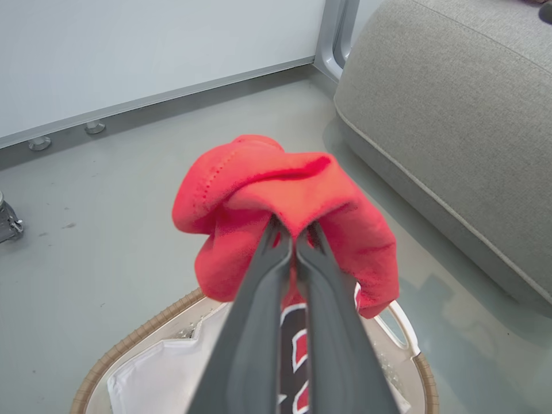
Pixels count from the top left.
Along the camera's viewing axis, the red jersey located at [285, 183] is 9.5 cm out.
The distance between the camera and the spot at pixel [157, 100] comes out to 57.8 cm.
The spot at pixel [405, 383] is at a depth of 29.2 cm.
Comparing the spot at pixel [223, 100] and the spot at pixel [173, 241], the more distant object is the spot at pixel [223, 100].
The camera depth at the spot at pixel [158, 156] is 58.2 cm.
The spot at pixel [91, 239] sits 46.7 cm from the camera.
From where the picture was taken, the spot at pixel [303, 50] is about 70.1 cm away.
The 3D distance between the red jersey located at [285, 183] and the spot at pixel [91, 239] comes to 48.4 cm.
